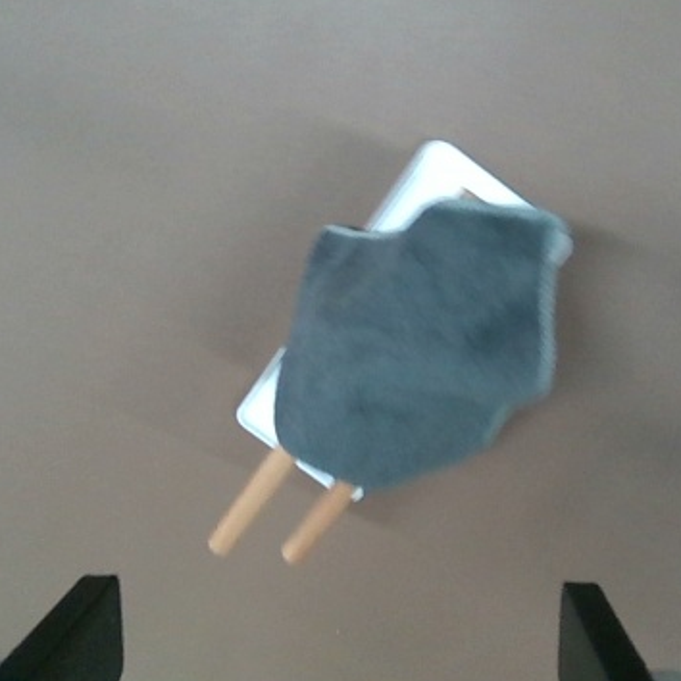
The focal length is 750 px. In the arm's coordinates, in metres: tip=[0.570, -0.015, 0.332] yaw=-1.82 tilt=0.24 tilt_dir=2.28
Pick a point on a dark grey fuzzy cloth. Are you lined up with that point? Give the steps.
Dark grey fuzzy cloth: at (424, 324)
Going straight down, the gripper lands at: (426, 354)
Gap right in the image: about -0.001 m
Gap up in the image: about 0.014 m
Image right, in the arm's axes = (cos(yaw), sin(yaw)) = (cos(-1.82), sin(-1.82)) = (-0.247, -0.969)
Image up, in the arm's axes = (-sin(yaw), cos(yaw)) = (0.969, -0.247)
Move = gap right * image right + gap up * image up = -0.001 * (-0.247, -0.969) + 0.014 * (0.969, -0.247) = (0.014, -0.002) m
Goal = tip + move = (0.570, -0.015) + (0.014, -0.002) = (0.584, -0.017) m
Distance to move = sqrt(0.014^2 + (-0.002)^2) = 0.014 m
Lined up (within 0.02 m)? 0.014 < 0.02, so yes
